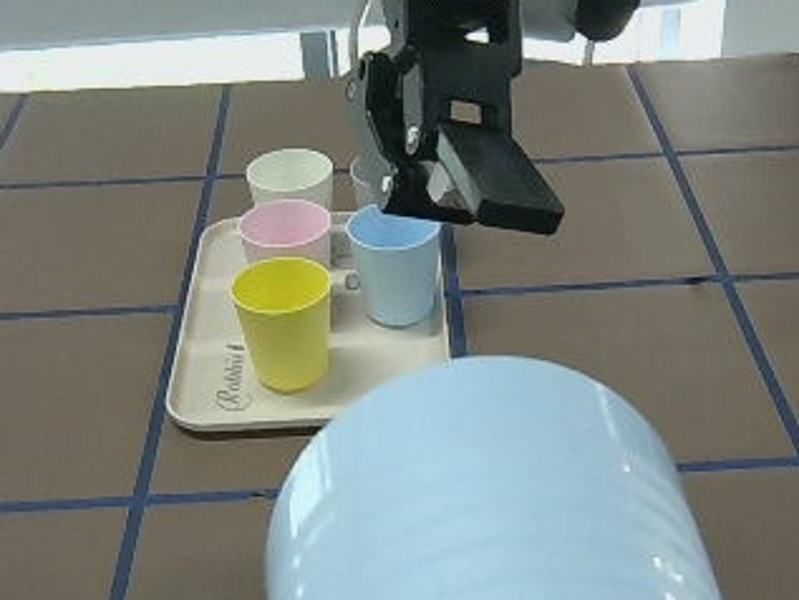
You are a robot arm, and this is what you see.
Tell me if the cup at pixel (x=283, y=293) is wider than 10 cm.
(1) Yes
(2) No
2

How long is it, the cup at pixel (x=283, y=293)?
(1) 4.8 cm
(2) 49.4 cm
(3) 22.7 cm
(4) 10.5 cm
4

